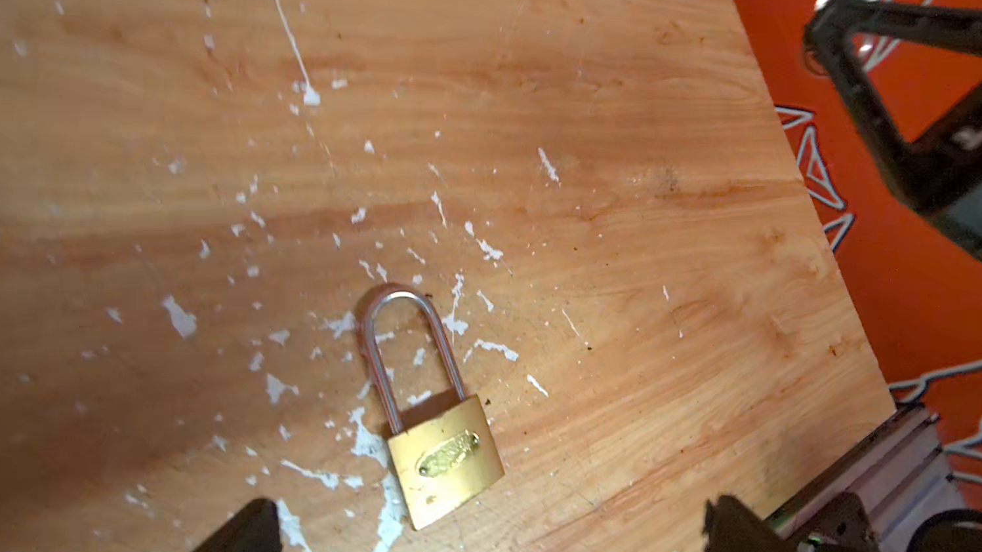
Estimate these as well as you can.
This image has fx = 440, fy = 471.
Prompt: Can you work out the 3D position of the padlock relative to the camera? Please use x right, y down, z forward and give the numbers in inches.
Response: (-0.9, 3.7, 9.2)

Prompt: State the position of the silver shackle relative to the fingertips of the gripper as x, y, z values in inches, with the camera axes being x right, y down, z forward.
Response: (-2.3, -1.5, 6.4)

